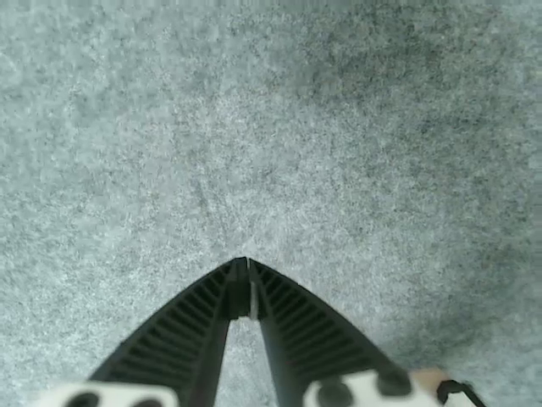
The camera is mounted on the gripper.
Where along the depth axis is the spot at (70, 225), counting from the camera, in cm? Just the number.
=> 24.4
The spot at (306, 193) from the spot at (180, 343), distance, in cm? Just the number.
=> 14.7
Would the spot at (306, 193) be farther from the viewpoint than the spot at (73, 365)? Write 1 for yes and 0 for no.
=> 0
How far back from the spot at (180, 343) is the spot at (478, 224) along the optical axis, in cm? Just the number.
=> 13.2
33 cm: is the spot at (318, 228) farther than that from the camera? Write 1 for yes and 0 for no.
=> 0
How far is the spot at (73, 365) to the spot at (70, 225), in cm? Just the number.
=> 10.5
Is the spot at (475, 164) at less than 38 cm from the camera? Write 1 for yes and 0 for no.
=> 1
